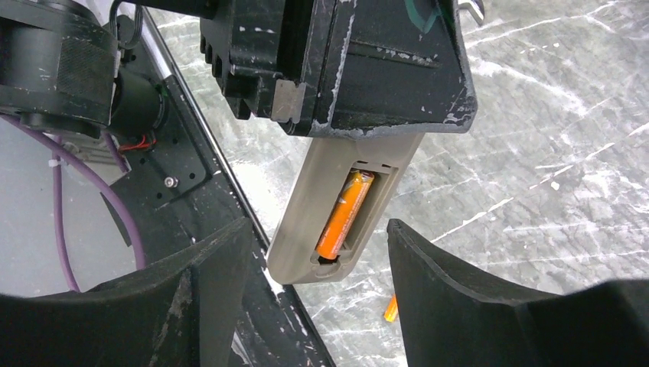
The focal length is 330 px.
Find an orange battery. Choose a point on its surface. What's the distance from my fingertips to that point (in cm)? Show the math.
Where the fingertips would meet: pixel (317, 223), depth: about 14.9 cm
Orange battery: pixel (361, 177), depth: about 14.0 cm
Forward = object depth - fingertip depth = 14.0 - 14.9 = -0.9 cm
Right of the fingertips: about 1.9 cm
Down from the fingertips: about -2.0 cm
Distance = sqrt(forward^2 + right^2 + down^2) = sqrt((-0.9)^2 + 1.9^2 + (-2.0)^2) = 2.9 cm
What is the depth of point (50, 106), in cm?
21.2
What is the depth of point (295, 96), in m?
0.075
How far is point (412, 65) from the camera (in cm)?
10.7
